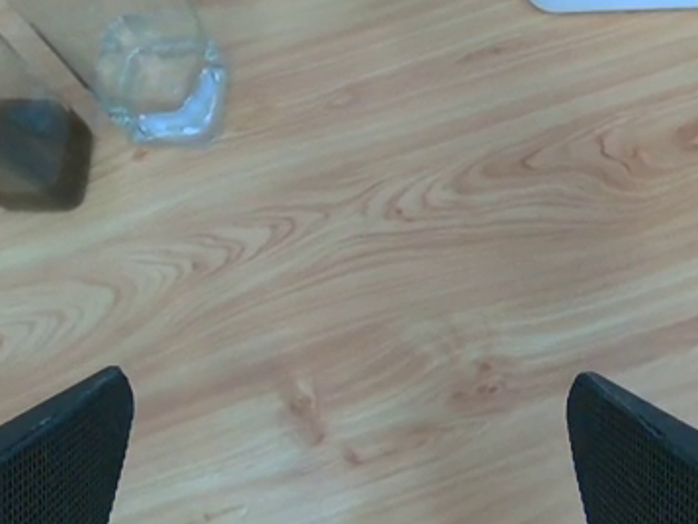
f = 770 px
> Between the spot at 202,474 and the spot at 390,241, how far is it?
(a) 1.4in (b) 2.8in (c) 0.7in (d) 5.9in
(d) 5.9in
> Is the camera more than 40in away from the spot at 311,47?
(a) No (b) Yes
(a) No
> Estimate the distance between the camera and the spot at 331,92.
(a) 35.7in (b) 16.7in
(b) 16.7in
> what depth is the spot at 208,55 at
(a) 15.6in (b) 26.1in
(a) 15.6in
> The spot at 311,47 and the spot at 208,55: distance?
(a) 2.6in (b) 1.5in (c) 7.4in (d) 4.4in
(a) 2.6in
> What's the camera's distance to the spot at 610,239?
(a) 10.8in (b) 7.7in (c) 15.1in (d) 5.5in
(c) 15.1in
